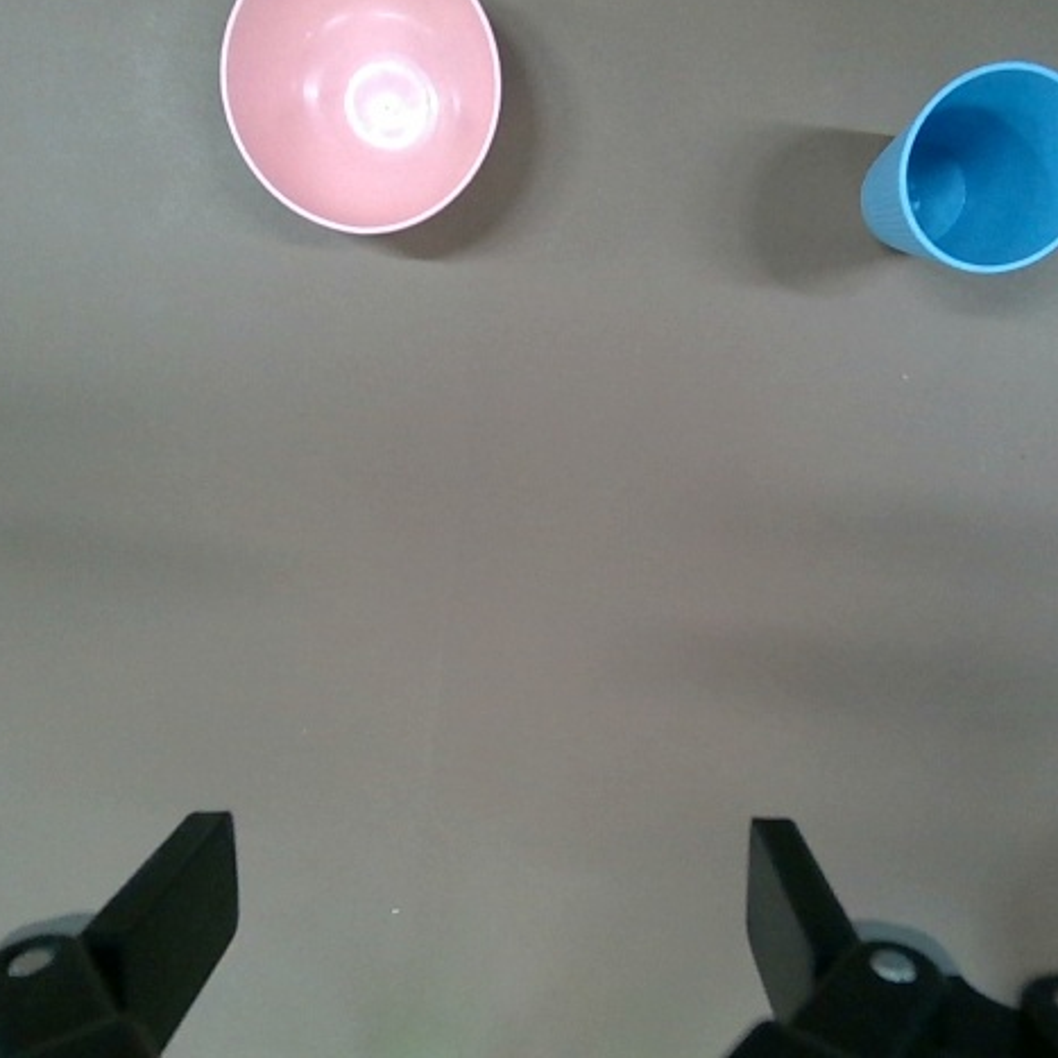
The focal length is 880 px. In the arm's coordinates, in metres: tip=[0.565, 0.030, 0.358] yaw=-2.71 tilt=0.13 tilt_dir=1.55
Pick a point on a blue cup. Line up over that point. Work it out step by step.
Blue cup: pixel (984, 186)
Where the gripper would land: (566, 480)
Error right in the picture: about 0.214 m
Error up in the picture: about 0.156 m
Picture right, in the arm's axes = (cos(yaw), sin(yaw)) = (cos(-2.71), sin(-2.71)) = (-0.908, -0.418)
Picture up, in the arm's axes = (-sin(yaw), cos(yaw)) = (0.418, -0.908)
Move = error right * picture right + error up * picture up = 0.214 * (-0.908, -0.418) + 0.156 * (0.418, -0.908) = (-0.129, -0.231) m
New position = tip + move = (0.565, 0.030) + (-0.129, -0.231) = (0.436, -0.201) m
Length of the move = sqrt((-0.129)^2 + (-0.231)^2) = 0.265 m
Lined up before the move (within 0.02 m)? 0.265 >= 0.02, so no
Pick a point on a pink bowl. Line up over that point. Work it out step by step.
Pink bowl: pixel (359, 73)
Where the gripper would land: (566, 480)
Error right in the picture: about -0.105 m
Error up in the picture: about 0.219 m
Picture right, in the arm's axes = (cos(yaw), sin(yaw)) = (cos(-2.71), sin(-2.71)) = (-0.908, -0.418)
Picture up, in the arm's axes = (-sin(yaw), cos(yaw)) = (0.418, -0.908)
Move = error right * picture right + error up * picture up = -0.105 * (-0.908, -0.418) + 0.219 * (0.418, -0.908) = (0.187, -0.155) m
New position = tip + move = (0.565, 0.030) + (0.187, -0.155) = (0.752, -0.125) m
Length of the move = sqrt(0.187^2 + (-0.155)^2) = 0.243 m
Lined up before the move (within 0.02 m)? 0.243 >= 0.02, so no
